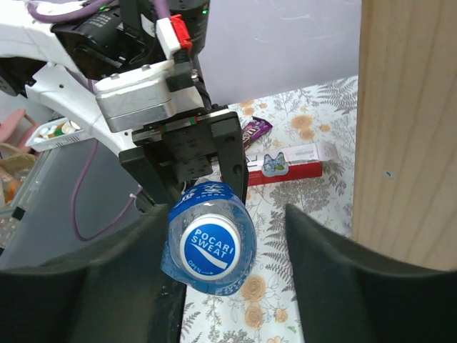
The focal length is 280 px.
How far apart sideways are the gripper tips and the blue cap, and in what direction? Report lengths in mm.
left by 8 millimeters
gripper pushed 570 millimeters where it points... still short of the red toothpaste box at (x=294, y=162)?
no
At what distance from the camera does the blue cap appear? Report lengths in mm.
144 millimeters
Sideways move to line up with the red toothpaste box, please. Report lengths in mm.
right by 118 millimeters
